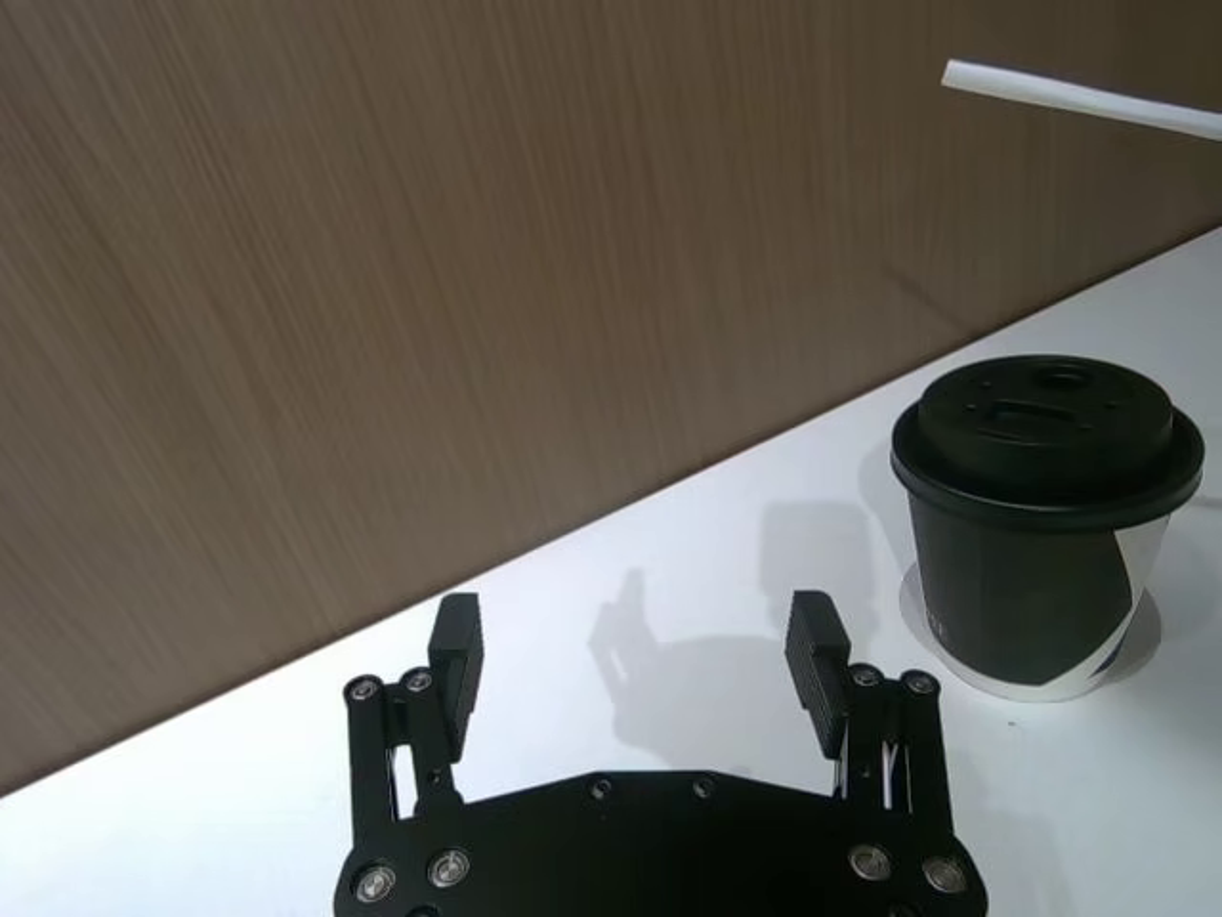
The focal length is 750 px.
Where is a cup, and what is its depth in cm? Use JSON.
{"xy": [1049, 526], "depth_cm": 21.6}
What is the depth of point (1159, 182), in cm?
55.7
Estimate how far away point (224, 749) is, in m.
0.336
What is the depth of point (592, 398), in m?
0.406
